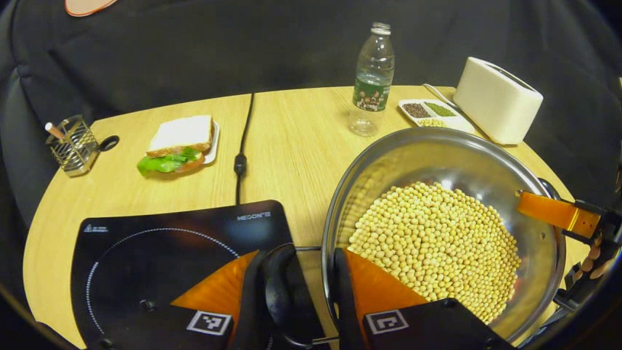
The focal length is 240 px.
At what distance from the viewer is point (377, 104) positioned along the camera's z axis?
36.2cm

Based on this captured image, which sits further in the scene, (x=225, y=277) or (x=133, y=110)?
(x=133, y=110)

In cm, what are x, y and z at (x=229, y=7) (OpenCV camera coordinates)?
(-18.2, -43.2, 37.6)

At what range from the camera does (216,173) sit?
33.6 centimetres

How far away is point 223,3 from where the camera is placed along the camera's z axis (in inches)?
14.27

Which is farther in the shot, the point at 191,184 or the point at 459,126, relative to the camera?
the point at 459,126

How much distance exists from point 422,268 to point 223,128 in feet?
1.35

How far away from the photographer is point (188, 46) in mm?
426

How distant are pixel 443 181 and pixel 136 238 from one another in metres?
0.35

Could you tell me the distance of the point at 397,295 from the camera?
0.287 feet

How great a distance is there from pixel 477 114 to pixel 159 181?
688 mm

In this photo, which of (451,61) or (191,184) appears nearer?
(191,184)

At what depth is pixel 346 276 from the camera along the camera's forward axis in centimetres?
10.8

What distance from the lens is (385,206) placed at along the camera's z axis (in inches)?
8.77

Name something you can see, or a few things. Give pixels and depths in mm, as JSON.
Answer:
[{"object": "cooktop", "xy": [152, 252], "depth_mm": 178}]

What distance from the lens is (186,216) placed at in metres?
0.21

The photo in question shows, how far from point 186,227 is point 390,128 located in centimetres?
40.2

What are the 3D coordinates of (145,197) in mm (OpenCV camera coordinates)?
(-251, 47, 290)
